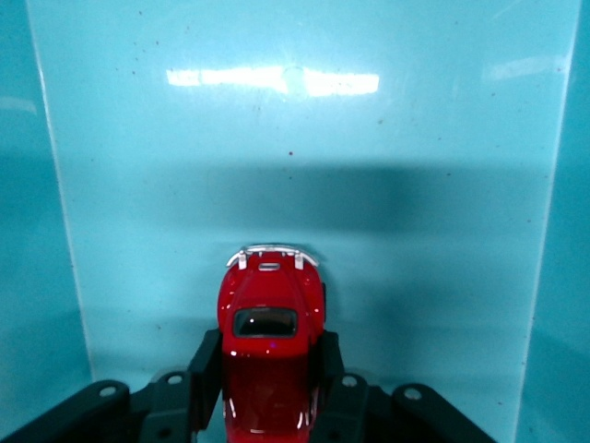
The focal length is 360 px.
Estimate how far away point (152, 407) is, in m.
0.104
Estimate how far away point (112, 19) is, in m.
0.145
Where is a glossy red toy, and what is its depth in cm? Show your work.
Location: (271, 305)
Edges: (222, 343), (315, 343)
Apparent size = 315 - 222 = 93 px
True size ≈ 3.6 cm
Distance from the camera = focal length × true size / apparent size = 360 × 3.6 / 93 = 13.9 cm
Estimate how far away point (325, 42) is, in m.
0.142
